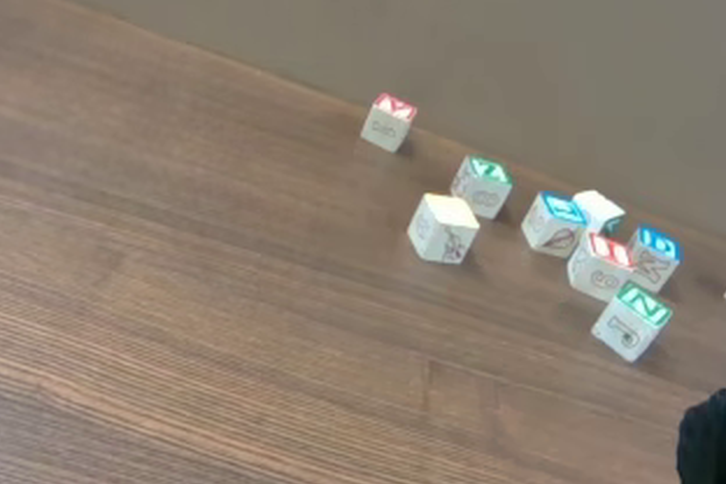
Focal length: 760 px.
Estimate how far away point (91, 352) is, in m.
0.316
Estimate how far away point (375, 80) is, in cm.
62.4
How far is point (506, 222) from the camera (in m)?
0.541
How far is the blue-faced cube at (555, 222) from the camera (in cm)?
54.5
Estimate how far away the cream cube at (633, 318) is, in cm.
45.8
